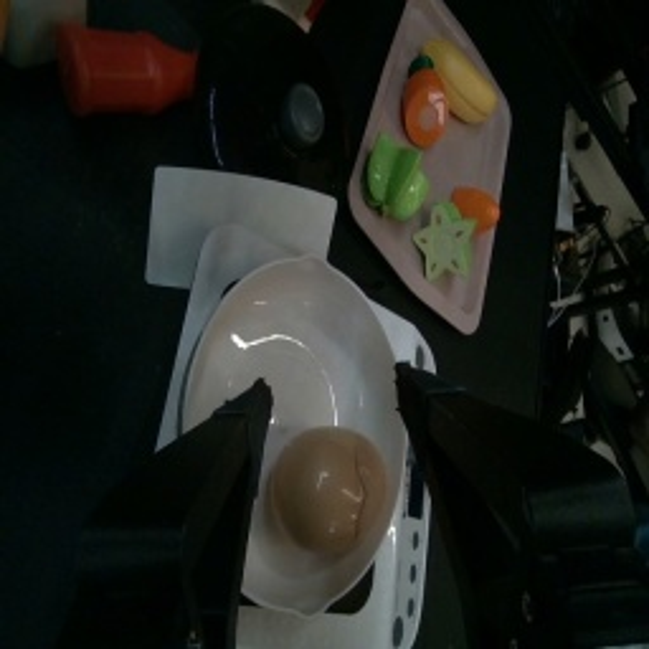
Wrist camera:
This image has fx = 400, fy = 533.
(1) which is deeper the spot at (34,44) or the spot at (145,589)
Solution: spot at (34,44)
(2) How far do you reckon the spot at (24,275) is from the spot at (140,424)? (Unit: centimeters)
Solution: 7.7
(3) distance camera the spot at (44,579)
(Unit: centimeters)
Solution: 18.1
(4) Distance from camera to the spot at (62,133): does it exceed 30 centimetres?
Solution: No
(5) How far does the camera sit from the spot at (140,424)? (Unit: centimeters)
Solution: 20.8
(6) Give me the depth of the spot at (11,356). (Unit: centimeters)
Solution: 18.4
